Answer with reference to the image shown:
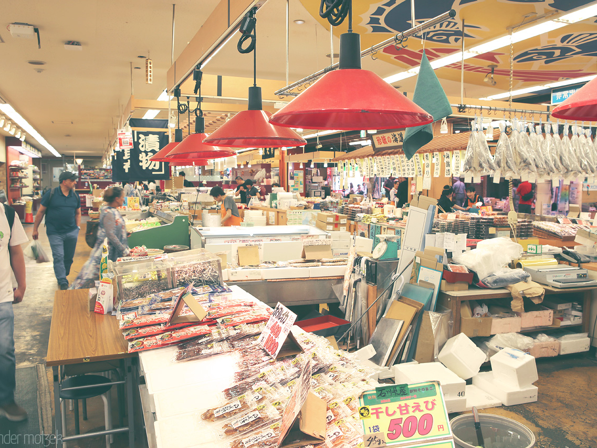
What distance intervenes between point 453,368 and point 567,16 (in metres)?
3.54

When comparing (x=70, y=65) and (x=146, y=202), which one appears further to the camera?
(x=146, y=202)

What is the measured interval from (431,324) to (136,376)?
2409 millimetres

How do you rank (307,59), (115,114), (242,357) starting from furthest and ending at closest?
(115,114)
(307,59)
(242,357)

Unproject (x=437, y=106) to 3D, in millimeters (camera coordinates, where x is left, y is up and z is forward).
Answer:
(-607, 511, 1860)

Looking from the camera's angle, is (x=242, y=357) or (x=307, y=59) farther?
(x=307, y=59)

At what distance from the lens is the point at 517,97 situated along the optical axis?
10640mm

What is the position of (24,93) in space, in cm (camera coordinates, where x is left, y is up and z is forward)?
(656, 313, 1025)

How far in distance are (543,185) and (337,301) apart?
30.2 ft

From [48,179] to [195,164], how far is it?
37588 millimetres

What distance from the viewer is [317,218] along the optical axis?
7534 millimetres

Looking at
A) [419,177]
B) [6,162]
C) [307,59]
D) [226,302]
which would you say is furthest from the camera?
[6,162]

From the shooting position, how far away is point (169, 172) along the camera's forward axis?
8.57 meters

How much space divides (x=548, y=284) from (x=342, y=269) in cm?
204

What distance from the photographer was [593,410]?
346 cm

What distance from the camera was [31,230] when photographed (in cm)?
1687

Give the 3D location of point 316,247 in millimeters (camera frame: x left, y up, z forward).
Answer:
(-196, -254, 4683)

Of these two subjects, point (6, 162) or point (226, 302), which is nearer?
point (226, 302)

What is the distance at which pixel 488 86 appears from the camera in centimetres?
791

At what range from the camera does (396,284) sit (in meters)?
4.02

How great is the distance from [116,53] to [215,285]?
18.7ft

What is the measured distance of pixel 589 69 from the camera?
650 centimetres

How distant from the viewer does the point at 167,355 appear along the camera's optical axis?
2.21 metres
